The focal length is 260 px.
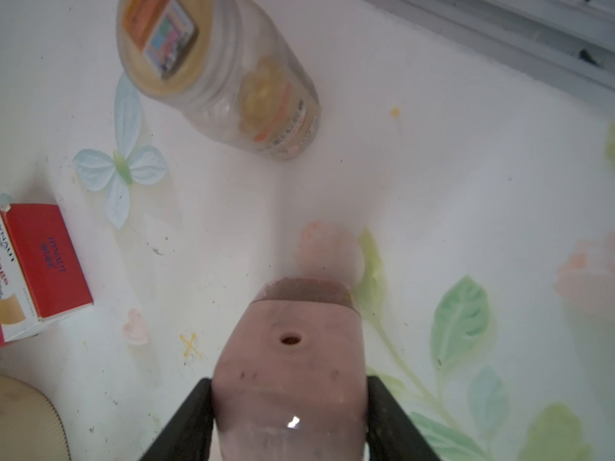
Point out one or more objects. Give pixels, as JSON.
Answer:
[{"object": "pink sharpener", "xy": [291, 328]}]

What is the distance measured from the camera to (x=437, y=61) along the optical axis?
141 millimetres

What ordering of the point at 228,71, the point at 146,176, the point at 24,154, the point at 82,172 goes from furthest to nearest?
the point at 24,154 > the point at 82,172 > the point at 146,176 > the point at 228,71

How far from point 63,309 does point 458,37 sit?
348mm

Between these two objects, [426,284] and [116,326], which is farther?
[116,326]

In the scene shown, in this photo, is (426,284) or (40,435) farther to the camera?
(40,435)

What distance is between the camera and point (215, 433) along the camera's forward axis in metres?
0.088

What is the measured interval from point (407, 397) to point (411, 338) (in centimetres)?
3.6

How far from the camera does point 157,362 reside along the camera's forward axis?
22.5cm

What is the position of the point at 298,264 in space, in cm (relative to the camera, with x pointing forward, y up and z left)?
(17.3, -2.2, 0.7)

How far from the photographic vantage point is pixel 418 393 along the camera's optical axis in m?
0.158

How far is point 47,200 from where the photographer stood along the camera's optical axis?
0.824ft

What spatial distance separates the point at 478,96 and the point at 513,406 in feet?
0.500

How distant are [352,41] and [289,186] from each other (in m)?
0.083

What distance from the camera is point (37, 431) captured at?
0.870 feet

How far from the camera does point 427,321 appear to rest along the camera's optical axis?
153mm

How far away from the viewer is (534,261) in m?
0.136

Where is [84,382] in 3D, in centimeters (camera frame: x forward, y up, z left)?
(26.5, -15.9, 25.2)
